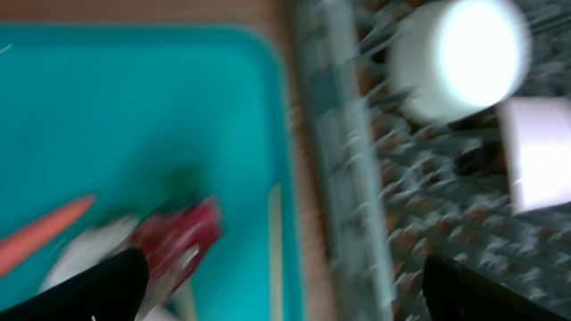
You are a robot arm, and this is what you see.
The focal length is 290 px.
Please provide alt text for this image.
Blurred view of colourful items on a teal surface beside a grey container holding white objects.
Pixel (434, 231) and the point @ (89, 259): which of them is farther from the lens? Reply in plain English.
Depth comparison of pixel (434, 231) and the point @ (89, 259): the farther is pixel (434, 231).
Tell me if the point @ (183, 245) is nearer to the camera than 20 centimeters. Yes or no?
no
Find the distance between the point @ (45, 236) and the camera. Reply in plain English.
The depth of the point @ (45, 236) is 23.3 centimeters.
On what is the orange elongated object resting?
The teal surface
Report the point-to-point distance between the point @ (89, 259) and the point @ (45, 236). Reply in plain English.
The point @ (89, 259) and the point @ (45, 236) sit about 4.1 centimeters from each other.
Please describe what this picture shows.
A blurry close view shows a teal tray or mat holding several indistinct items, including an orange elongated one and a dark red one, beside a grey mesh or wire container with white objects, with dark gripper tips at the bottom edge.
